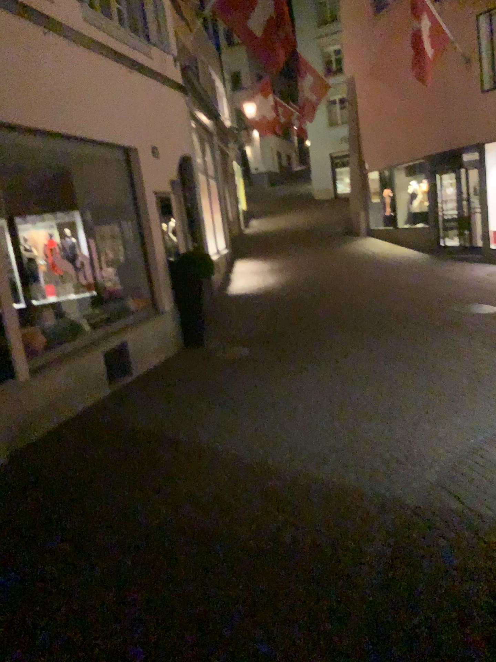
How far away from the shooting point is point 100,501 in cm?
354

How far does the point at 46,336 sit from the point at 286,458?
2405 mm

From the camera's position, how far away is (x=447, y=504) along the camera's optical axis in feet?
10.8

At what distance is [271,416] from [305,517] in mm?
1743

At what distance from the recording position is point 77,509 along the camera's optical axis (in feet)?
11.3

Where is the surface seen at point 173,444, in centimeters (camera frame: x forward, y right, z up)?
(440, -58, -96)

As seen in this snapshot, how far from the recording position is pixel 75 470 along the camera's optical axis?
4031 mm

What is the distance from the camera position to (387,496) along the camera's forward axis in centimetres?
344

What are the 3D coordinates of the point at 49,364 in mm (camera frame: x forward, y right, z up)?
(4895, -1741, -360)

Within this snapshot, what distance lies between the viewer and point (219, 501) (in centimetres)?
347

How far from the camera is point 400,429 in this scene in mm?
4617

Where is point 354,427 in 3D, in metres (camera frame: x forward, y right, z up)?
(4.68, 0.90, -0.87)

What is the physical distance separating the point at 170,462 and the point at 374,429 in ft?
5.63

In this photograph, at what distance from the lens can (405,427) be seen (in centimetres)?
467

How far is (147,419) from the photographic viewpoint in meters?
4.93
